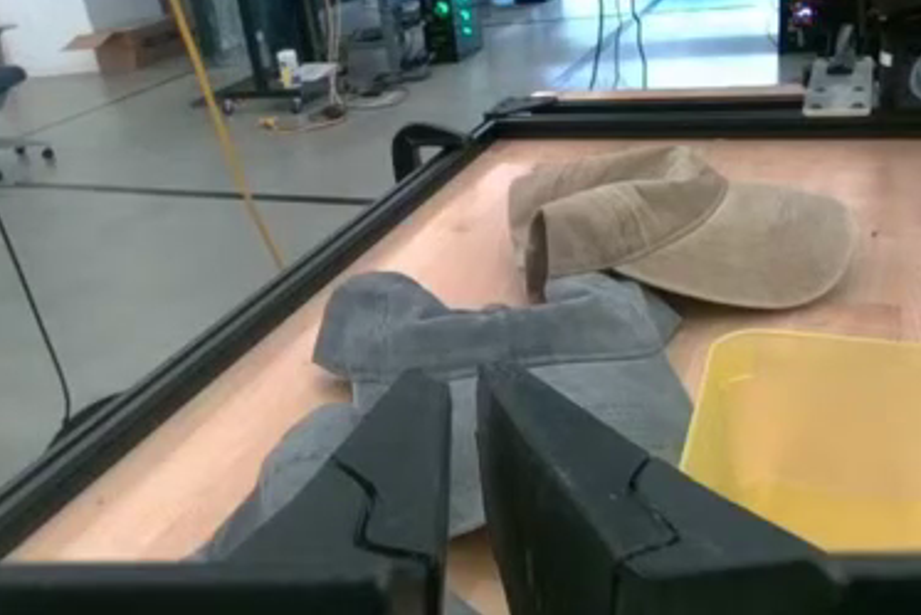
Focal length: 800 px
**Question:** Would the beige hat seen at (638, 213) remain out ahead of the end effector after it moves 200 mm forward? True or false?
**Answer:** true

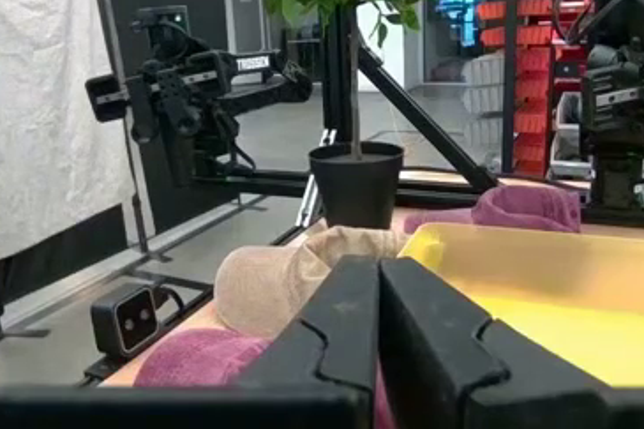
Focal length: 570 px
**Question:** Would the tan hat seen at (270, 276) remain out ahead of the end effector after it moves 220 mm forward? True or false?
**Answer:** true

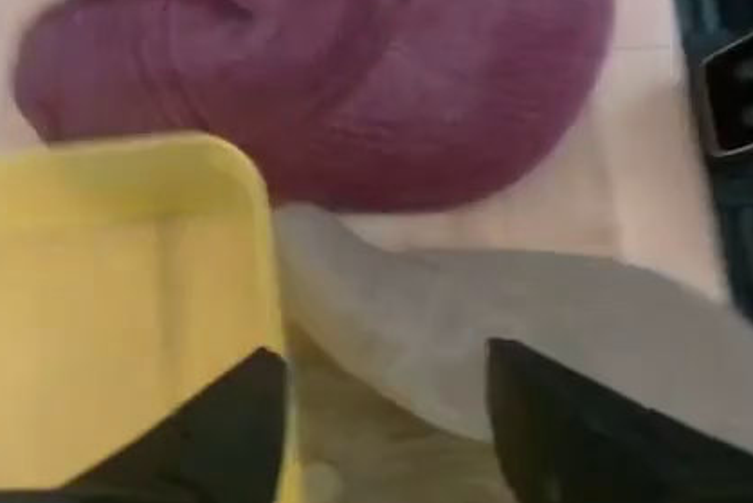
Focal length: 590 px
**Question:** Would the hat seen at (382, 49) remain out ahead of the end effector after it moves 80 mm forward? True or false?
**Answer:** true

